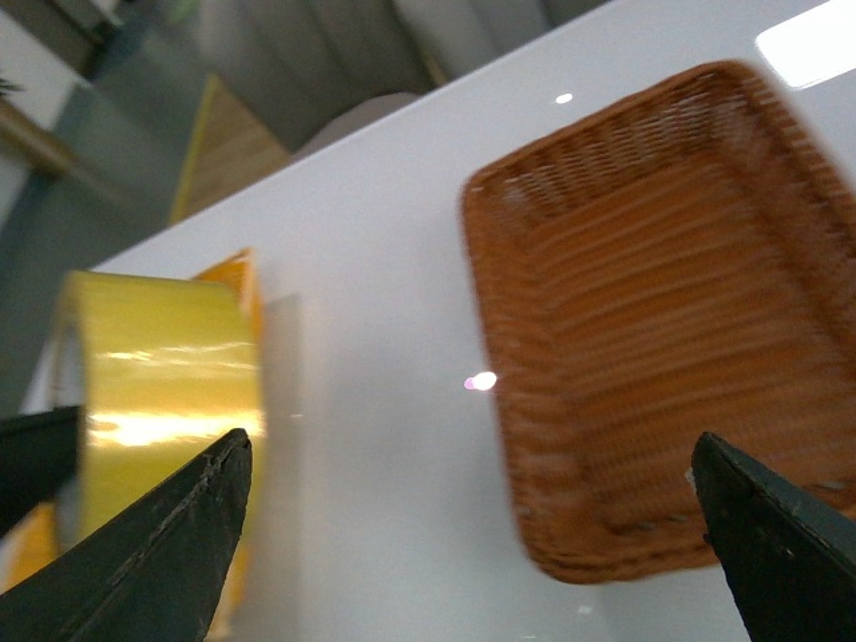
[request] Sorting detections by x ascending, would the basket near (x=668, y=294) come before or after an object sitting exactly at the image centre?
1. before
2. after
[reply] 2. after
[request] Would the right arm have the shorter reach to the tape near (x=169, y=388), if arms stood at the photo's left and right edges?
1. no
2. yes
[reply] 1. no
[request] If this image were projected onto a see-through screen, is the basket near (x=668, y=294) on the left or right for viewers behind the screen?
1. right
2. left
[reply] 2. left
